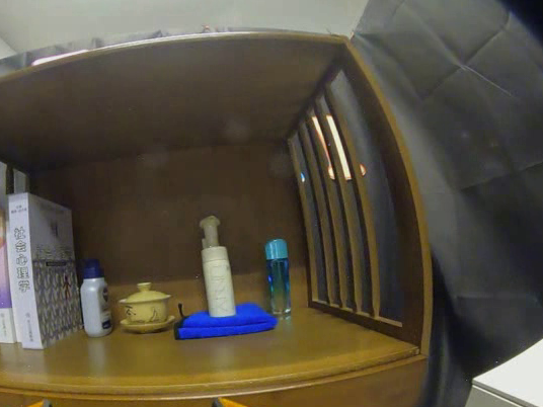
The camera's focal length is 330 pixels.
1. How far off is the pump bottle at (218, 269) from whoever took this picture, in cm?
Its depth is about 50.6 cm.
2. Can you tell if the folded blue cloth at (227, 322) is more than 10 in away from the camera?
Yes
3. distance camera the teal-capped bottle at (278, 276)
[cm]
Somewhere near 51.9 cm.
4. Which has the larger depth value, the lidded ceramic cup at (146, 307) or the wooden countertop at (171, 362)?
My answer is the lidded ceramic cup.
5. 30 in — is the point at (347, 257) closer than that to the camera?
Yes
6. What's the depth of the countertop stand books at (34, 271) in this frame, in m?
I'd say 0.340 m.
